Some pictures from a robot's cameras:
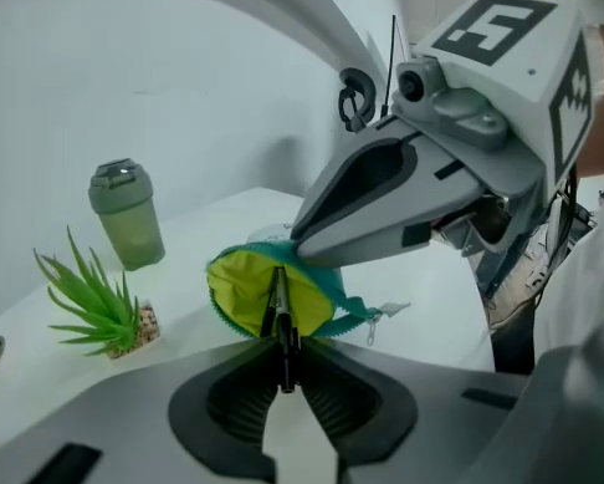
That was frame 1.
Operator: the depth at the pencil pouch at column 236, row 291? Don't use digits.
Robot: thirteen centimetres
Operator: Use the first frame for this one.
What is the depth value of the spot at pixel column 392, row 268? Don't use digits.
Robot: twenty-nine centimetres
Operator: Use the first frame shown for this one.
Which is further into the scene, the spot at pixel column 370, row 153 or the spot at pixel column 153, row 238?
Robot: the spot at pixel column 153, row 238
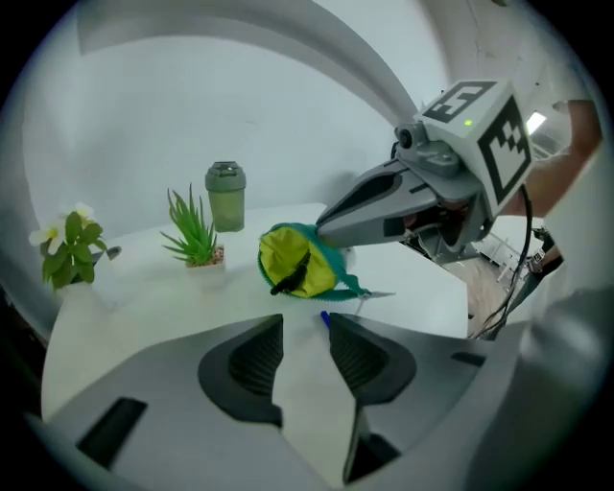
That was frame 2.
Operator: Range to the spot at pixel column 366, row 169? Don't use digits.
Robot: eighty-three centimetres
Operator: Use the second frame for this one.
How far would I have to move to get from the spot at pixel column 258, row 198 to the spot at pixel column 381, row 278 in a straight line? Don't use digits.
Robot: fifty centimetres
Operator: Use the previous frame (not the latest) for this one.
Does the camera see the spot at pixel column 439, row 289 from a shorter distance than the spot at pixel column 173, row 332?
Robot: no
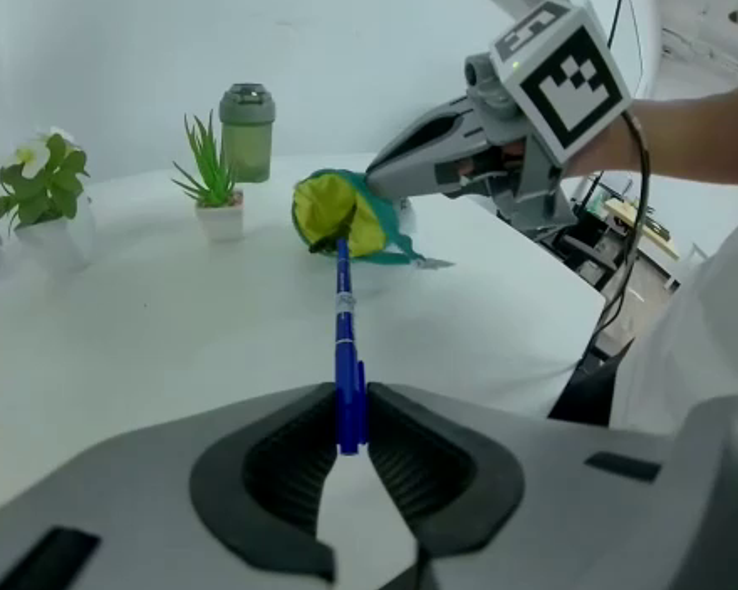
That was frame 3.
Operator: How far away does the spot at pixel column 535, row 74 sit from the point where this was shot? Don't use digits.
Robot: nine centimetres
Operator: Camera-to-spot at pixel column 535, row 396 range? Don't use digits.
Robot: twenty centimetres
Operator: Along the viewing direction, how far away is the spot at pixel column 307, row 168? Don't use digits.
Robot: forty-five centimetres
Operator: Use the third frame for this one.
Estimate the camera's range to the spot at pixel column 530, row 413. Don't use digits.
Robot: nineteen centimetres
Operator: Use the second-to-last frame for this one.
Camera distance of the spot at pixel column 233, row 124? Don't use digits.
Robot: thirty-four centimetres
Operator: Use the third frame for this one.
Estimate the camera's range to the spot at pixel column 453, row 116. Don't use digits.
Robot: seventeen centimetres
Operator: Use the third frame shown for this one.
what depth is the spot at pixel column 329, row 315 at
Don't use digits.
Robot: twenty-two centimetres
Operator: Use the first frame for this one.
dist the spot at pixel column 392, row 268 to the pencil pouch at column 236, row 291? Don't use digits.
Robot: twenty-five centimetres
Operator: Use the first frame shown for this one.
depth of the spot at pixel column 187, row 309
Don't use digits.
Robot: nineteen centimetres
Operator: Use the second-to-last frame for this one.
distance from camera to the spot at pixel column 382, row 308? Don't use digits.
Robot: nineteen centimetres
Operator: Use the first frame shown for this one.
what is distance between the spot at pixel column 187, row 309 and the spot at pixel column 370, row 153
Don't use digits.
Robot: twenty-three centimetres
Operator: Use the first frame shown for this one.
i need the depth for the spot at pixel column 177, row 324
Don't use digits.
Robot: seventeen centimetres
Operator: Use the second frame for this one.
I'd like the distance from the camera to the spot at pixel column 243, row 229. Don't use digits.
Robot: thirty-four centimetres
